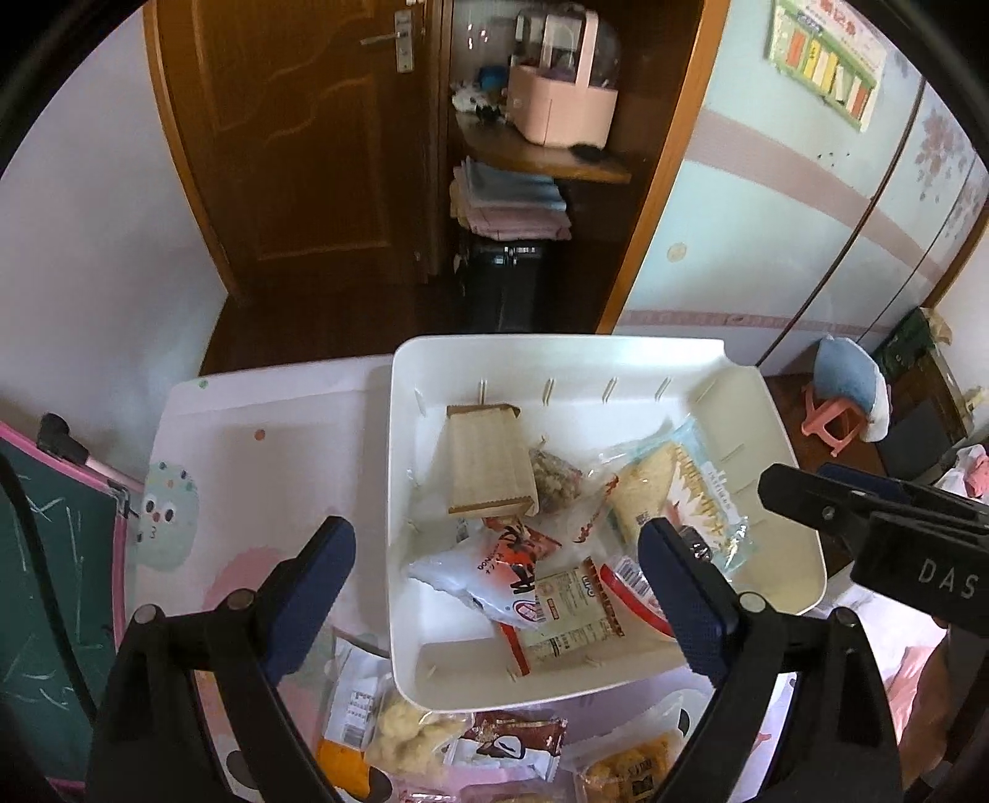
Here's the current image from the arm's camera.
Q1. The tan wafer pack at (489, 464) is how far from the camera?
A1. 27.3 centimeters

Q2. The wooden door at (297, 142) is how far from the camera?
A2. 80.5 centimeters

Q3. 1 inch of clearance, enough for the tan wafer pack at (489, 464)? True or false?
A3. false

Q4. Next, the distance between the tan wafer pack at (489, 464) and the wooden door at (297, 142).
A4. 116.7 centimeters

